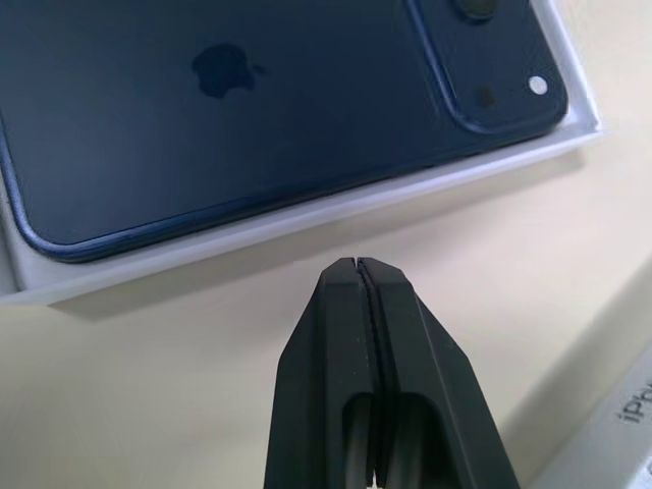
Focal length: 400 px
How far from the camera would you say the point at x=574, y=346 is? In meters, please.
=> 0.140 m
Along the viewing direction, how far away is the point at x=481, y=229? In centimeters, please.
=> 13.7 cm
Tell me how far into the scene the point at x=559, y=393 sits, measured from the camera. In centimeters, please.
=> 13.6 cm
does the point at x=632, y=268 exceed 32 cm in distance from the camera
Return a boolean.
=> false
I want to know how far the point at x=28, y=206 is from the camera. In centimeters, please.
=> 10.1 cm
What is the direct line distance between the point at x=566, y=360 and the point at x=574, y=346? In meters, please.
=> 0.006 m
